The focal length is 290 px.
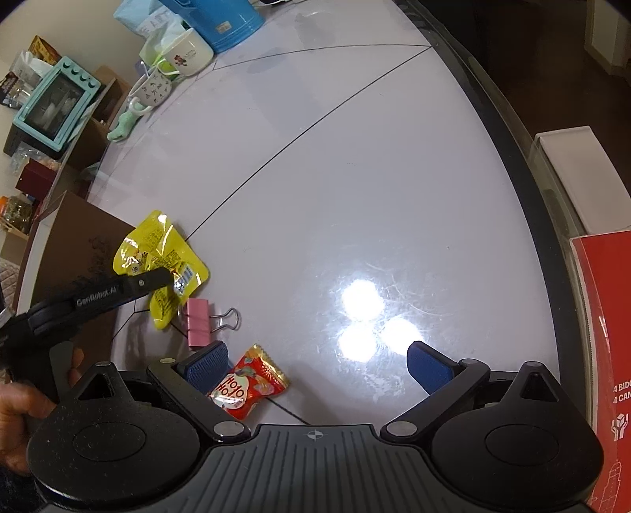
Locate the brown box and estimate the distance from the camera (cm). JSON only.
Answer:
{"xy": [75, 245], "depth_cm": 25.5}

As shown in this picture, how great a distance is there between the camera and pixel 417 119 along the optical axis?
0.22 metres

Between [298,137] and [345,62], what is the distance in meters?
0.13

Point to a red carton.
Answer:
(607,355)

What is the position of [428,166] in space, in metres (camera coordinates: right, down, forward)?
(0.087, -0.082, 0.203)

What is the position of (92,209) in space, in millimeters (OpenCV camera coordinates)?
(-266, -78, 272)

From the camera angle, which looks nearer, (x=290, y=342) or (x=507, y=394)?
(x=507, y=394)

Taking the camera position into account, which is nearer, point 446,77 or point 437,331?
point 437,331

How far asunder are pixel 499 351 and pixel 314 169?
7.99 inches

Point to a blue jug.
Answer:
(221,19)

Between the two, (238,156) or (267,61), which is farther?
(267,61)

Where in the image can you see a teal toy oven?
(55, 103)

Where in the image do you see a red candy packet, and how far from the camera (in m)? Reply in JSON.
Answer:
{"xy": [247, 388], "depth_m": 0.191}

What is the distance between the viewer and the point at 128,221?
0.37 meters

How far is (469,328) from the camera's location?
162mm

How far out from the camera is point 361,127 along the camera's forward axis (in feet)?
0.79

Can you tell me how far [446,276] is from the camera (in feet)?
0.58

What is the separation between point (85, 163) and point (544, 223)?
1595mm

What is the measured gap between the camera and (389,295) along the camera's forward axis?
18.9cm

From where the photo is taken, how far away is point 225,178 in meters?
0.29

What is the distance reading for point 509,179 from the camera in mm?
174

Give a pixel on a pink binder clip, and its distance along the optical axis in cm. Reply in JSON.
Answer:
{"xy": [198, 322], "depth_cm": 22.7}

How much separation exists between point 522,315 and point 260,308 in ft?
0.62
